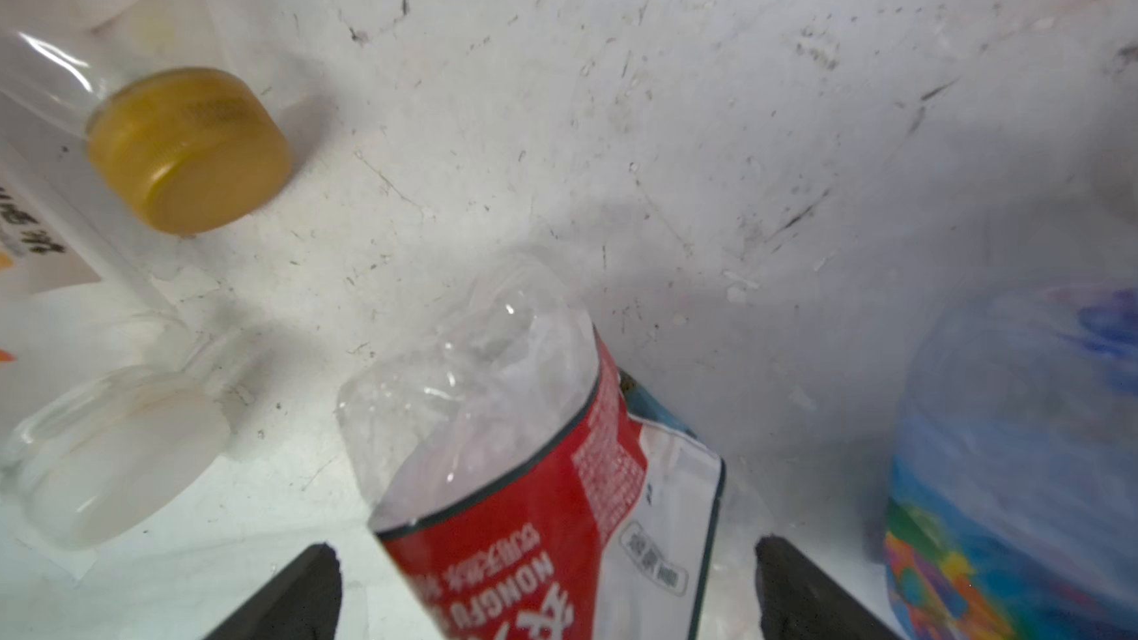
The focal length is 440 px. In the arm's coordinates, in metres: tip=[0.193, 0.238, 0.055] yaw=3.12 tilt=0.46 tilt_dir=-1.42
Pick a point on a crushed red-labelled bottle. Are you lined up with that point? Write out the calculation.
Crushed red-labelled bottle: pixel (518, 474)
Where the gripper would land: (537, 562)
Error right in the picture ≈ -0.002 m
Error up in the picture ≈ 0.025 m
Picture right, in the arm's axes = (cos(yaw), sin(yaw)) = (cos(3.12), sin(3.12)) = (-1.000, 0.022)
Picture up, in the arm's axes = (-sin(yaw), cos(yaw)) = (-0.022, -1.000)
Move = error right * picture right + error up * picture up = -0.002 * (-1.000, 0.022) + 0.025 * (-0.022, -1.000) = (0.001, -0.025) m
New position = tip + move = (0.193, 0.238) + (0.001, -0.025) = (0.194, 0.213) m
Length of the move = sqrt(0.001^2 + (-0.025)^2) = 0.025 m
Lined up (within 0.02 m)? 0.025 >= 0.02, so no
